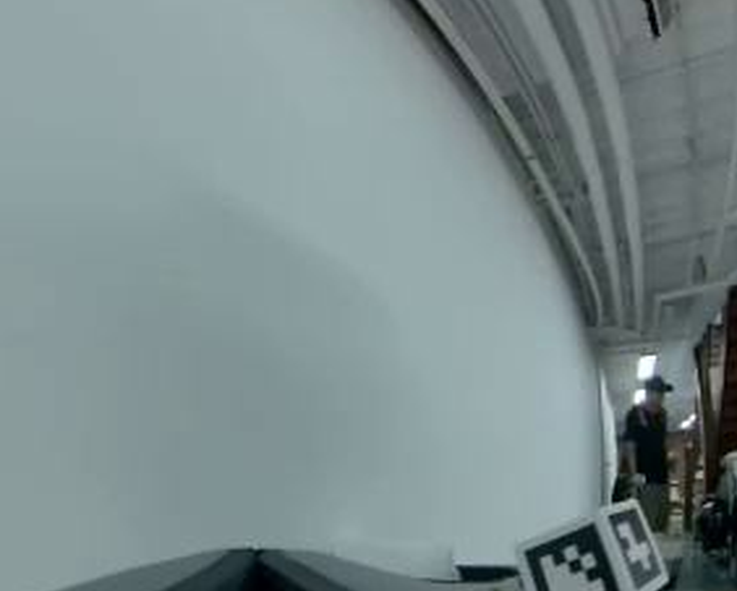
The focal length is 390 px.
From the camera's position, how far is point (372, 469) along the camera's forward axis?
0.464 metres

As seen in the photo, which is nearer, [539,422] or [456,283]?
[456,283]

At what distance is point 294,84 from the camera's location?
1.773 feet

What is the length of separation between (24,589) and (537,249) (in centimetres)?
206.7

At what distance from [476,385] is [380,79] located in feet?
2.202

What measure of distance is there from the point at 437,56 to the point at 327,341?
1298 mm

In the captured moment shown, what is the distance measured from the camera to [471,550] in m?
0.694

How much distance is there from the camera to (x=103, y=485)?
0.202 metres

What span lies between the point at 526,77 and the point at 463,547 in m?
1.618

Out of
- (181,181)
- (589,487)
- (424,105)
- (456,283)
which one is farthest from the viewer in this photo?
(589,487)

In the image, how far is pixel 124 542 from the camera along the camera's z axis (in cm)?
20.1

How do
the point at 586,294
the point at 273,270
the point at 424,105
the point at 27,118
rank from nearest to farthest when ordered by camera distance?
the point at 27,118 < the point at 273,270 < the point at 424,105 < the point at 586,294

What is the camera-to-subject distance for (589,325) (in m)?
3.657

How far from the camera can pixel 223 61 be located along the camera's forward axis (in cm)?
42.7

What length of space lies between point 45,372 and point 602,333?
4.296 metres

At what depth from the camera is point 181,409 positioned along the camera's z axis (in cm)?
27.1

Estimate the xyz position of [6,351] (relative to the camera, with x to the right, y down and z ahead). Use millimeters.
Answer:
(-219, 30, 174)

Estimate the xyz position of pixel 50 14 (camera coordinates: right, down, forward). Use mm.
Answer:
(-265, -277, 250)

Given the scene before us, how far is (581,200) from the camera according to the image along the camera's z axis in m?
2.206

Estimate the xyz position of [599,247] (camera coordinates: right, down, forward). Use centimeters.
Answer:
(155.1, -33.8, 264.7)

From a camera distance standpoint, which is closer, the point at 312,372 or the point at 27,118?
the point at 27,118

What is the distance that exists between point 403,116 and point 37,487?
0.913m

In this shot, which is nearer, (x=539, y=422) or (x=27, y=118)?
(x=27, y=118)
